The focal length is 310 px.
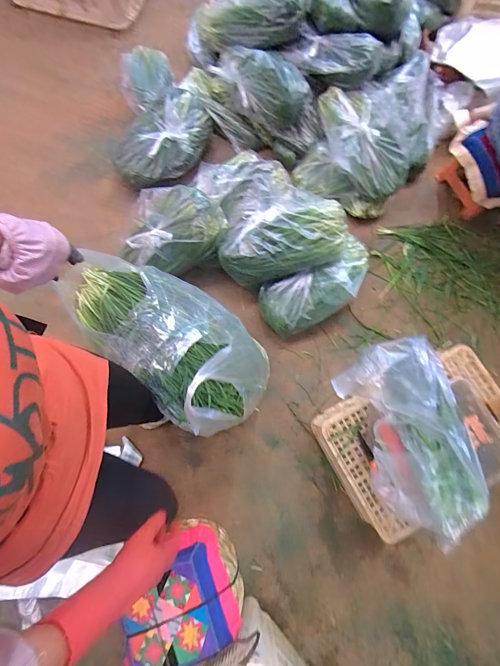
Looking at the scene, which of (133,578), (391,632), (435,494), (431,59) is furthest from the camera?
(431,59)

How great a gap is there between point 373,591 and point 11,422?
4.029ft

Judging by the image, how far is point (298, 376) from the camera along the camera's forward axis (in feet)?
3.89

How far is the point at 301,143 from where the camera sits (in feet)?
3.96

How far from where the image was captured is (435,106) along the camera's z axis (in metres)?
1.23

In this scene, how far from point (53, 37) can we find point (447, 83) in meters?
1.62

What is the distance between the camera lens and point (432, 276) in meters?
1.24

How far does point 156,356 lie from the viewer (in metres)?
0.79

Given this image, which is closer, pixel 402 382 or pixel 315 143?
pixel 402 382

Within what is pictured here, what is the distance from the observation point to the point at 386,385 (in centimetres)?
84.7

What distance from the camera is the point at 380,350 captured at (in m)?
0.79

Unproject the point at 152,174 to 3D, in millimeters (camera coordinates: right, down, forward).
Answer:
(-379, -613, 1217)

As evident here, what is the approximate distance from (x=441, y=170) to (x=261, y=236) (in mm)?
842

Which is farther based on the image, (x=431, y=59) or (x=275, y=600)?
(x=431, y=59)

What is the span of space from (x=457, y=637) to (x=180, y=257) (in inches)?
58.94

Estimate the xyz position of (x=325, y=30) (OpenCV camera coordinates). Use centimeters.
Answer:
(26.3, -105.5, 109.9)

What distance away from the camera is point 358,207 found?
4.129ft

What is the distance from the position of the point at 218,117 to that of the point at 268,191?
483 millimetres

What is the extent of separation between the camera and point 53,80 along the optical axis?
1.29 metres

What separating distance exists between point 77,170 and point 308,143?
94.7cm

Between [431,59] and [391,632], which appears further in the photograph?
[431,59]

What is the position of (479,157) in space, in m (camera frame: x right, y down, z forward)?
(0.817, -0.626, 1.123)

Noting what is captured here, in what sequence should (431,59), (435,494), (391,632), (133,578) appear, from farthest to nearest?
(431,59), (391,632), (435,494), (133,578)
